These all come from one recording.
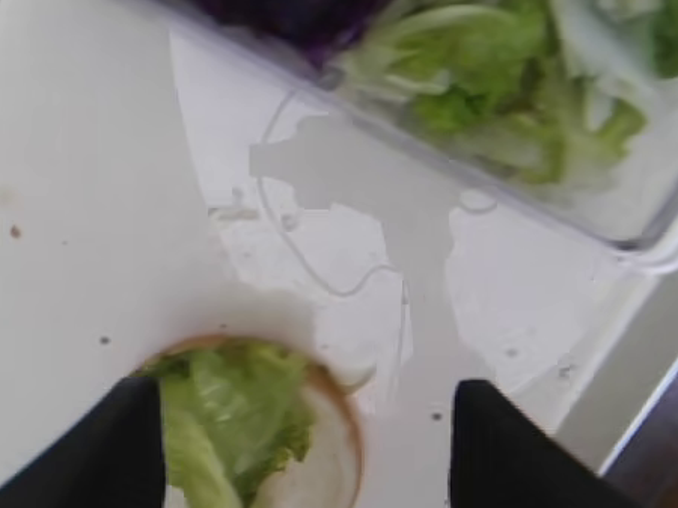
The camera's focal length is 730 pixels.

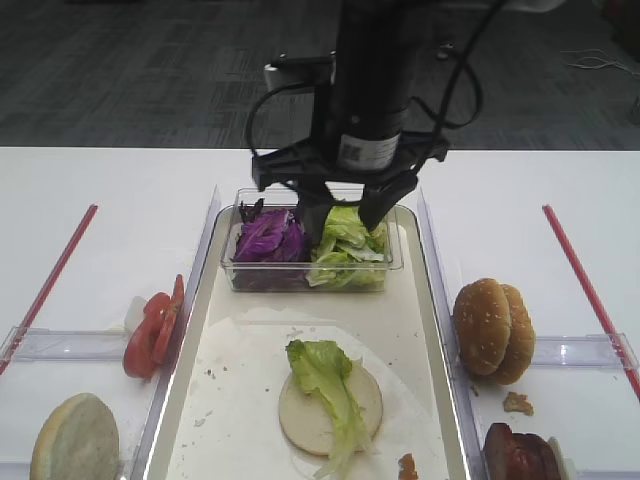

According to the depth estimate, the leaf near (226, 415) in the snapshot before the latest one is 0.227 m from the camera.
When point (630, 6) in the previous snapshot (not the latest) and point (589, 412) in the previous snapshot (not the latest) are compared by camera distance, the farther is point (589, 412) in the previous snapshot (not the latest).
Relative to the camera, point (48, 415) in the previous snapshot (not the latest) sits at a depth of 0.273 m.
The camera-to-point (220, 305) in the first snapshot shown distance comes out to 0.257 m.
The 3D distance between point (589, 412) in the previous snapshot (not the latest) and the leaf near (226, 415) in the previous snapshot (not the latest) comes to 0.122 m.
